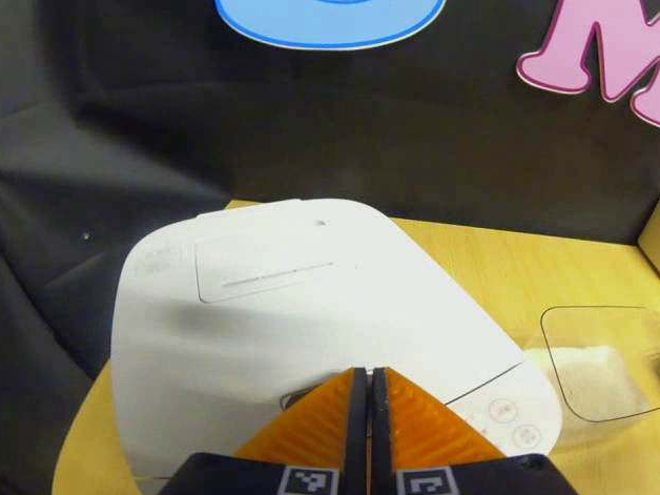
What's the depth of the control panel at <509, 412> in this frame? Approx. 4.7 in.
What's the depth of the spot at <433, 427> in this frame? Approx. 3.5 in.
What's the depth of the white rice cooker at <289, 321> in this frame? Approx. 7.0 in.
What's the depth of the spot at <495, 220> in this frame? Approx. 21.2 in.
